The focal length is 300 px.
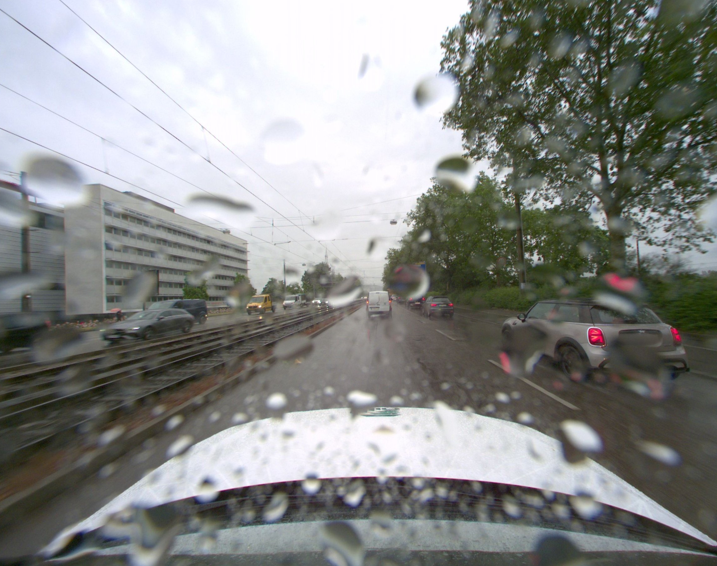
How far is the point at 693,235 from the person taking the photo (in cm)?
1351

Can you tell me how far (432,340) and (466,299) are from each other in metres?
23.7

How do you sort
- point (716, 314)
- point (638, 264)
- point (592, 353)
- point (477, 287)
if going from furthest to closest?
point (477, 287) > point (638, 264) > point (716, 314) > point (592, 353)

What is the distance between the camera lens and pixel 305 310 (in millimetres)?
37801

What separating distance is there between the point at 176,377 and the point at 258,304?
29970 mm

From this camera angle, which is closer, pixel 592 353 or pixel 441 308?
pixel 592 353

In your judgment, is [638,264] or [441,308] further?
[441,308]

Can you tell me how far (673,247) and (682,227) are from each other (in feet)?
3.42

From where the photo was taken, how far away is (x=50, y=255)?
67539 mm

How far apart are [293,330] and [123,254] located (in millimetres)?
67084

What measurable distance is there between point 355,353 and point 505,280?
87.4 feet

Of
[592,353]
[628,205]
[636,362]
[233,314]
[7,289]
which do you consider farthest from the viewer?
[7,289]

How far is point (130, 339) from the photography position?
14462 mm

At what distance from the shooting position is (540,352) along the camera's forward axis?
19.8ft

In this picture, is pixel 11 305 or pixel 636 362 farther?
pixel 11 305

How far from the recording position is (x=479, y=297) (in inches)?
1102

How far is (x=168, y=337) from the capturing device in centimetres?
1582

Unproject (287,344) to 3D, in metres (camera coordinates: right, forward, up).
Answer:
(-2.34, 10.11, -2.02)

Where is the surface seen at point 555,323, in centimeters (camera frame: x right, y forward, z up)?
(383, 569, -78)

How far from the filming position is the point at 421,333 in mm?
11708

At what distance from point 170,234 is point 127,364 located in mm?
82919

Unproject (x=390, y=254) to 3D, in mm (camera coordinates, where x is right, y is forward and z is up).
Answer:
(8322, 75502, 7018)

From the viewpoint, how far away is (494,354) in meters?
7.38
